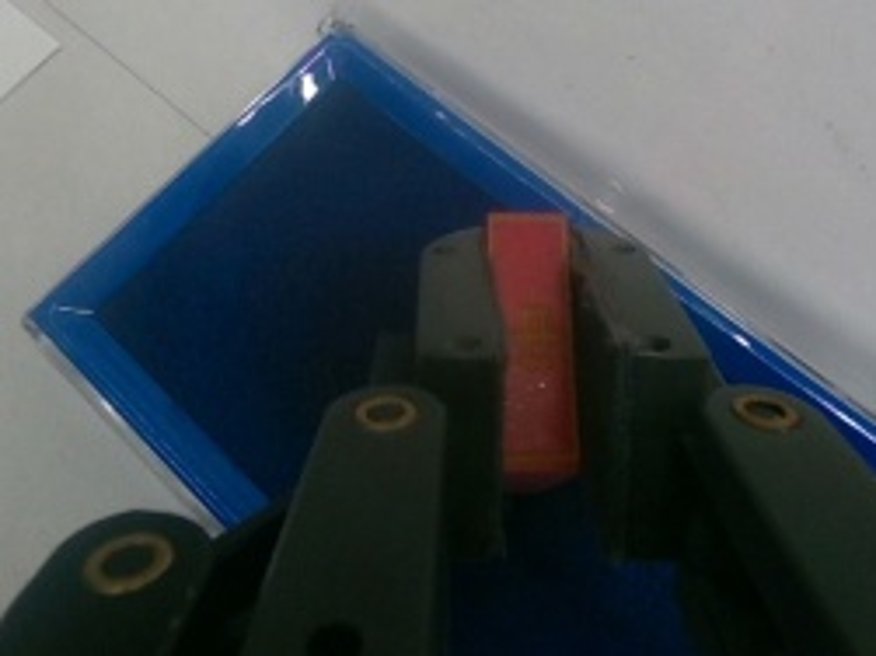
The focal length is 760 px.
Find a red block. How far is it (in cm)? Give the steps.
Location: (525, 235)
Opposite edges: (527, 216), (541, 491)
Size in the image = sqrt((541 - 527)^2 + (491 - 216)^2) = 275 px
True size: about 3.8 cm
Distance from the camera = focal length * true size / size in the image = 760 * 3.8 / 275 = 10.5 cm
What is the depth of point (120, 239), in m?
0.14
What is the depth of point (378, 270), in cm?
13.9
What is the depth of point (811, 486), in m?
0.06
